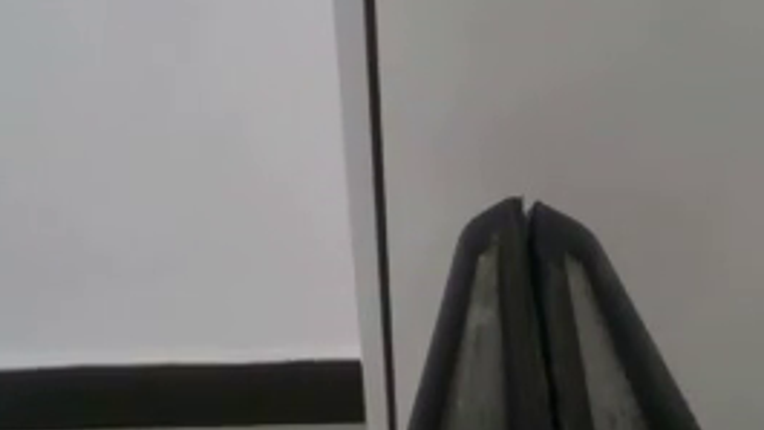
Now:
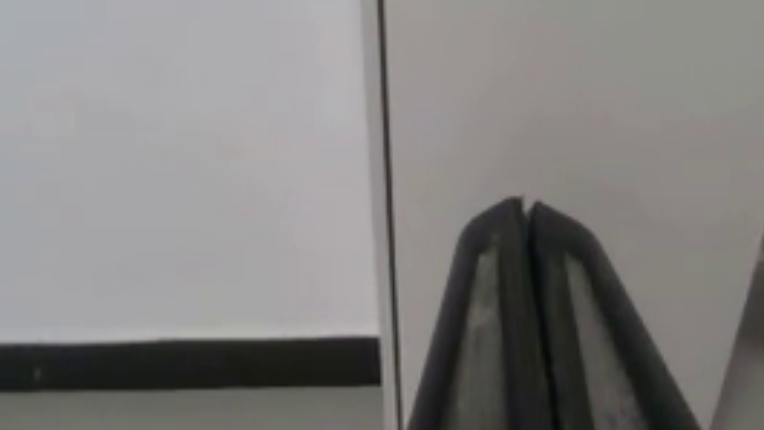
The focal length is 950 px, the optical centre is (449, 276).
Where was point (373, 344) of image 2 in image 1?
[354, 369]
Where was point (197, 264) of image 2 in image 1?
[115, 262]
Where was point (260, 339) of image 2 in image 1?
[208, 364]
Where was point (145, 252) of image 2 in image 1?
[42, 246]
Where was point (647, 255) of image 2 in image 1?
out of view
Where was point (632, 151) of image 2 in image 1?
out of view
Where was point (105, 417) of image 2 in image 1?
out of view
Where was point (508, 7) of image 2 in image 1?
out of view
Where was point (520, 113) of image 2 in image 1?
out of view
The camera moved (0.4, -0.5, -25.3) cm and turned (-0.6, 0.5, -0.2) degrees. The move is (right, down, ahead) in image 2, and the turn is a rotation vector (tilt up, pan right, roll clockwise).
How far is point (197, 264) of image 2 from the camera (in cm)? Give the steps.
In image 1: (115, 262)
Lens distortion: small
Corrected for the turn = (115, 262) rotated by (0.6, -0.5, 0.2) degrees = (106, 251)
Disparity in x = 106 − 197 = -91 px
Pixels from centre = 106 − 449 = -343 px
Depth = (focal length × move right − pixels from centre × move ahead) ÷ disparity = (950 × 0.4 − (-343) × (-25.3)) ÷ (-91) = (380 − 8677.9) ÷ (-91) = -8297.9 ÷ (-91) = 91.2 cm
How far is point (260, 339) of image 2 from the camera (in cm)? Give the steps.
In image 1: (208, 364)
Lens distortion: small
Corrected for the turn = (208, 364) rotated by (0.6, -0.5, 0.2) degrees = (199, 353)
Disparity in x = 199 − 260 = -61 px
Pixels from centre = 199 − 449 = -250 px
Depth = (focal length × move right − pixels from centre × move ahead) ÷ disparity = (950 × 0.4 − (-250) × (-25.3)) ÷ (-61) = (380 − 6325) ÷ (-61) = -5945 ÷ (-61) = 97.5 cm
